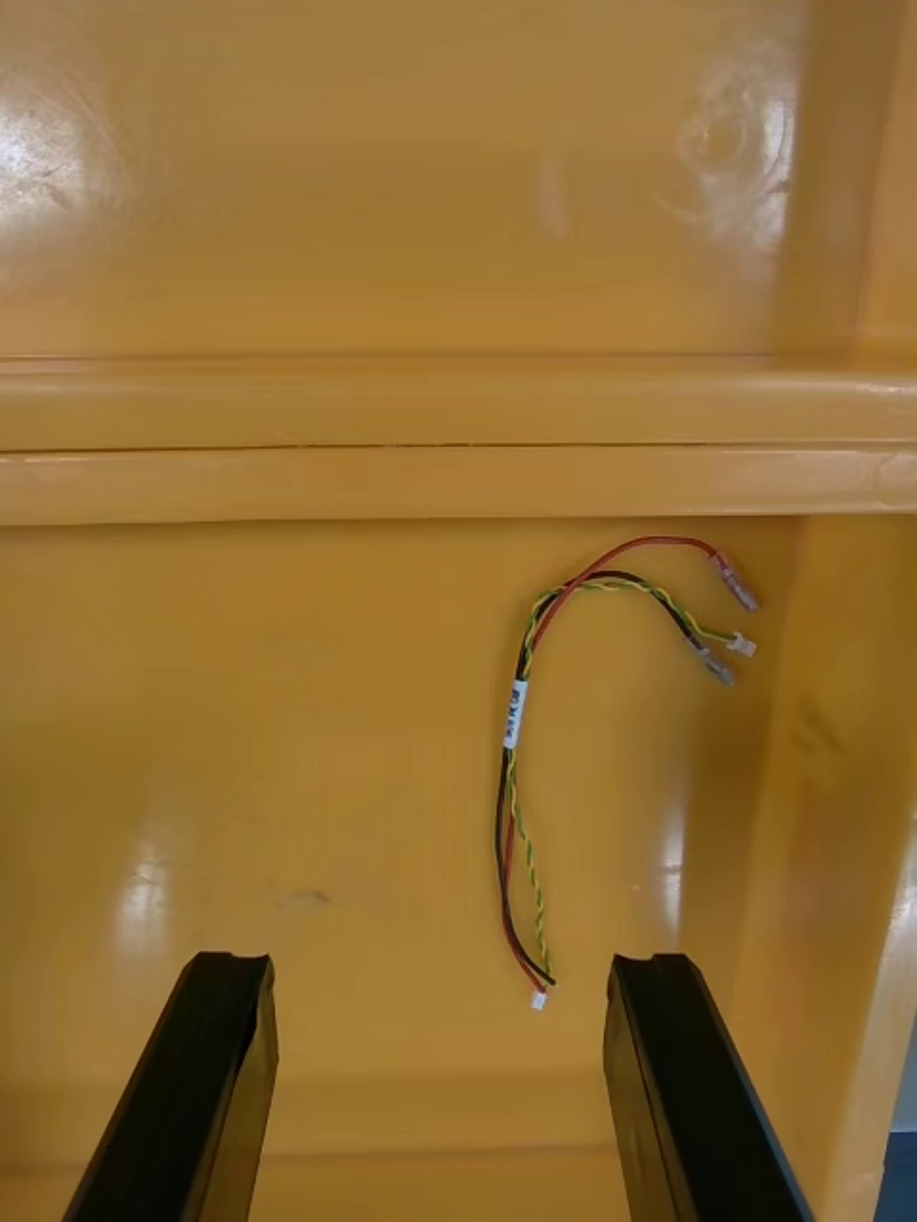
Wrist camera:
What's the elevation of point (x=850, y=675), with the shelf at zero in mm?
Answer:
29 mm
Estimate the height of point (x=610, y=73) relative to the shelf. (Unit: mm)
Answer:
0 mm
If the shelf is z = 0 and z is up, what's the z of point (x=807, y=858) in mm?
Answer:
25 mm
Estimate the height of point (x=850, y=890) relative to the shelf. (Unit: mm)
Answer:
45 mm
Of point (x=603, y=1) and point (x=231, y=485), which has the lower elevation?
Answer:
Point (x=603, y=1)
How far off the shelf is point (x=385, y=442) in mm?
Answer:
63 mm
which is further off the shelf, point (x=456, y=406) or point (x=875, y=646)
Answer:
Point (x=456, y=406)
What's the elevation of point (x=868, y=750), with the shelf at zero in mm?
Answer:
41 mm
